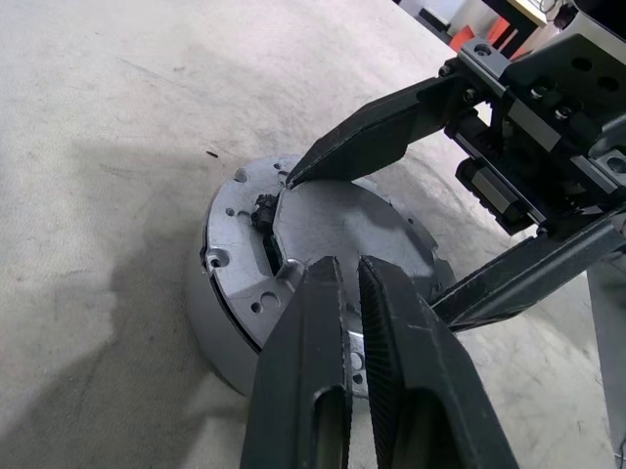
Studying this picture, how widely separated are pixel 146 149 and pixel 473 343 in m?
0.180

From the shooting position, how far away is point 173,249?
0.452 ft

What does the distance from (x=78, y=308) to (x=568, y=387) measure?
0.237 m

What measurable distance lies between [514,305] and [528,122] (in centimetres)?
6.0

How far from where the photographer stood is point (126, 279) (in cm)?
12.4

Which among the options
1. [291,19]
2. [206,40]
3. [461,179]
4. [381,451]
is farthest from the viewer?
[291,19]

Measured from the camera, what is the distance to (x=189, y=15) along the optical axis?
9.06 inches

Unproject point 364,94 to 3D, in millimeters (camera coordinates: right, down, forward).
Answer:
(39, -108, 283)

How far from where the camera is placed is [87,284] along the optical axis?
118 mm

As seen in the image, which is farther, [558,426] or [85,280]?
[558,426]

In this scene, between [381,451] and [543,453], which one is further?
[543,453]

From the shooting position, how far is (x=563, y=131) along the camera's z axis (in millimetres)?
112

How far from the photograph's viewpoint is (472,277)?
4.31 inches

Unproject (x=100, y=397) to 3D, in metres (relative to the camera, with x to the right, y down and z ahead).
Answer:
(-0.058, 0.044, 0.102)

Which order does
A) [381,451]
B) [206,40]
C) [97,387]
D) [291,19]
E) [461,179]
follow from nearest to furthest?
1. [381,451]
2. [97,387]
3. [461,179]
4. [206,40]
5. [291,19]

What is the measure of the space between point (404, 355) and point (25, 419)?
0.095 meters

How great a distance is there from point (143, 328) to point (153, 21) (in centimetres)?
18.2

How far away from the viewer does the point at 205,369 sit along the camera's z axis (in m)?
0.118

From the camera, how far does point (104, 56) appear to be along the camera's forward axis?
0.179 meters

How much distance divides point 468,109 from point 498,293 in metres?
0.076

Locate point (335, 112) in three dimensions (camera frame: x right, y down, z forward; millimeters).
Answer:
(15, -81, 245)

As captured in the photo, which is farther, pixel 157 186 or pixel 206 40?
pixel 206 40

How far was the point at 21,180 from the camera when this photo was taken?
0.126 m
